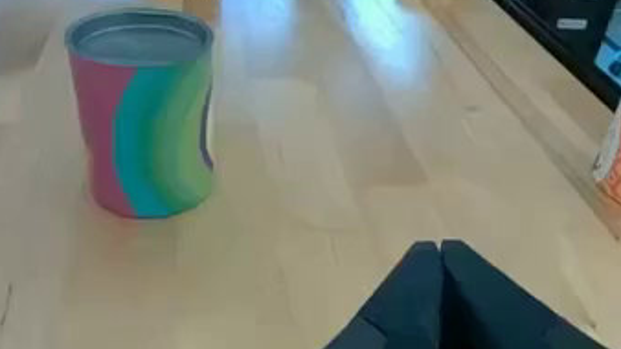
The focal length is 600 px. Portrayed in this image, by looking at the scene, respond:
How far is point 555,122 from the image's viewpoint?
1.395 feet

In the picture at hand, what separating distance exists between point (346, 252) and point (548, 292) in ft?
0.335

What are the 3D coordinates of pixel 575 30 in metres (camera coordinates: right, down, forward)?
(0.374, -0.203, 0.797)

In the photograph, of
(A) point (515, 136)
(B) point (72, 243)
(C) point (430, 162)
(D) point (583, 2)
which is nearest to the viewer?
(B) point (72, 243)

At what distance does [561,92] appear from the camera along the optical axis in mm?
467

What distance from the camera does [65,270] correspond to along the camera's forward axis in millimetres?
275

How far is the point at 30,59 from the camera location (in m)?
0.428

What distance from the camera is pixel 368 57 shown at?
0.482 meters

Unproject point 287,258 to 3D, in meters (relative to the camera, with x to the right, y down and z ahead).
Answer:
(-0.010, 0.040, 0.292)

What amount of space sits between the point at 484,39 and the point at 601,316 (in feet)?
1.090

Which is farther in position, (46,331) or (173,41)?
(173,41)

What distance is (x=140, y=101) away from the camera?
270mm

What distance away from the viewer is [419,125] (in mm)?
404

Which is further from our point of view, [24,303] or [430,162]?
[430,162]

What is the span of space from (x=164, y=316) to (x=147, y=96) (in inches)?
3.74

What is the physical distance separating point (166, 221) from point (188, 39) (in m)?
0.090

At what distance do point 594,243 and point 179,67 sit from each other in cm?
23.8

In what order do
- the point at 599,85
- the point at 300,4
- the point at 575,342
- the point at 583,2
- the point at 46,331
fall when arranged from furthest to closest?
the point at 583,2
the point at 300,4
the point at 599,85
the point at 46,331
the point at 575,342

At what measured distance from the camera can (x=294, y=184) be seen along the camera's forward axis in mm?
339

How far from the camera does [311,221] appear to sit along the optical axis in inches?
12.39

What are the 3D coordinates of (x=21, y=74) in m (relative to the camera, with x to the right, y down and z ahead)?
(-0.188, -0.066, 0.410)

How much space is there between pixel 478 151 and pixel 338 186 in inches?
4.20

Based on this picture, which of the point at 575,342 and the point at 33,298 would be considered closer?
the point at 575,342
